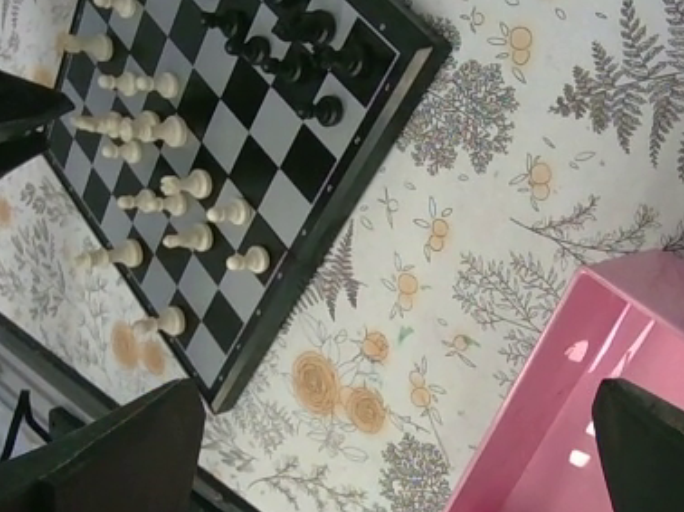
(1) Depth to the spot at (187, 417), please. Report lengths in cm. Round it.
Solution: 14 cm.
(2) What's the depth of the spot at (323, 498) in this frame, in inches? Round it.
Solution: 17 in.
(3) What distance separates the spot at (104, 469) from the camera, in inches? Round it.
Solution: 4 in.
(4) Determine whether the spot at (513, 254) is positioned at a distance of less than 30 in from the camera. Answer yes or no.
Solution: Yes.
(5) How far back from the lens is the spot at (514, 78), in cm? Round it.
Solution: 32 cm.
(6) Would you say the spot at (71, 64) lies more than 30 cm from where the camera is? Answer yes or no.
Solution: Yes.
